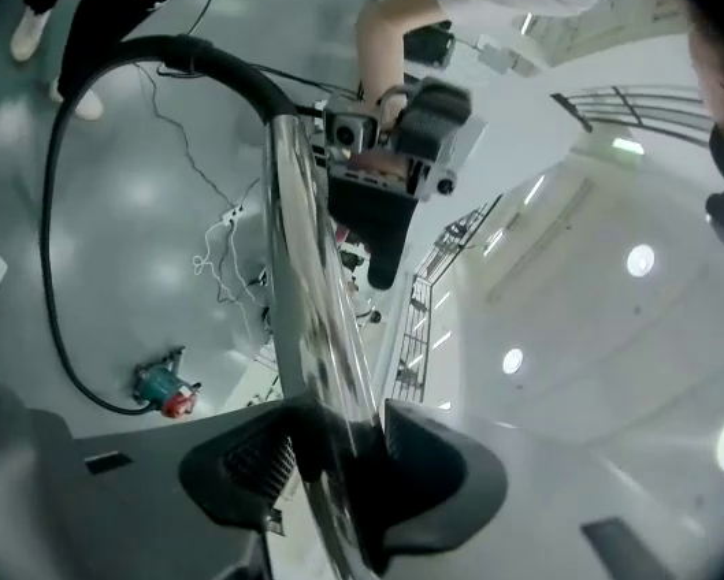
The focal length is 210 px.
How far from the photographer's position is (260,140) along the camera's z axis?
143.9 centimetres

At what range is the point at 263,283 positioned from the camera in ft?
9.158

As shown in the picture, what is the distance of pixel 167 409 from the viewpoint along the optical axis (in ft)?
3.274

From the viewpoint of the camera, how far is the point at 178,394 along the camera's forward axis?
43.23 inches

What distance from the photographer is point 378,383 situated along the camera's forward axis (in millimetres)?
4218

